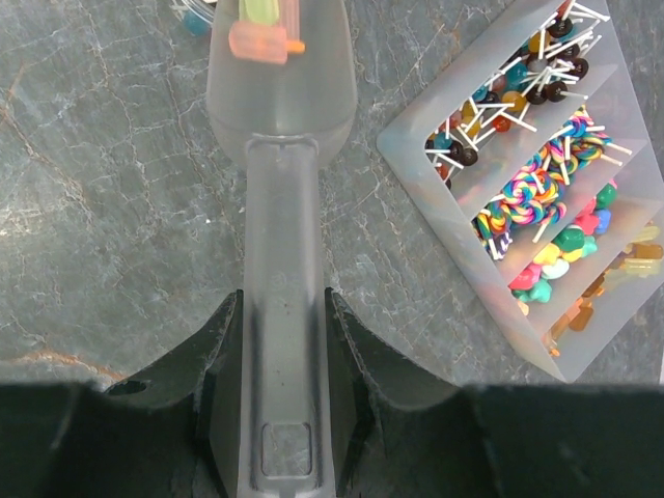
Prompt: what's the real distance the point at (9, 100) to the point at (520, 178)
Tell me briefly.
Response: Around 0.338 m.

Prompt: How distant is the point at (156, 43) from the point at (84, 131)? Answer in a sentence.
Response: I'd say 0.066 m.

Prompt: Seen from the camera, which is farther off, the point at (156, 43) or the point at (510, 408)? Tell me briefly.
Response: The point at (156, 43), I'd say.

